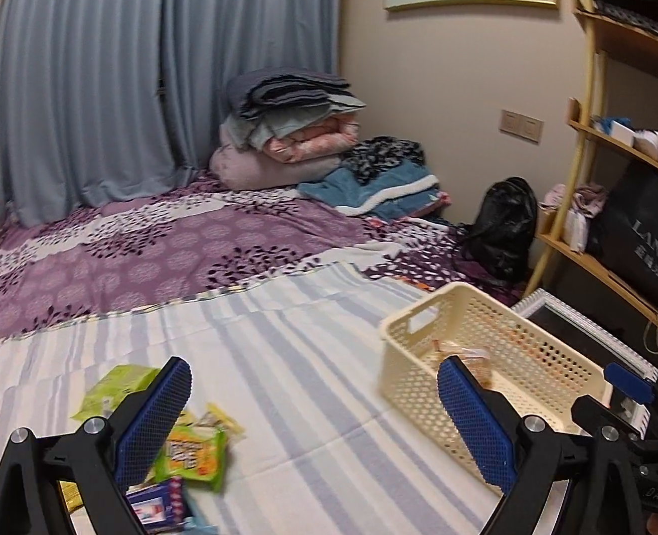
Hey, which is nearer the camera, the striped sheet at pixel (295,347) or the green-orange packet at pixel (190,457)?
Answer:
Going with the green-orange packet.
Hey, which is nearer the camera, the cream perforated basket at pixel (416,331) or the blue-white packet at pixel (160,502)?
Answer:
Going with the blue-white packet.
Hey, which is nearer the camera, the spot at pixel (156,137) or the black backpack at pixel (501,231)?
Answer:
Going with the black backpack at pixel (501,231).
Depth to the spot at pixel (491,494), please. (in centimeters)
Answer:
I'd estimate 23.8cm.
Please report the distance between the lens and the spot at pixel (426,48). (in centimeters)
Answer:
Estimated at 107.4cm.
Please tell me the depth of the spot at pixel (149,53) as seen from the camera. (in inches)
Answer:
35.7in or so.
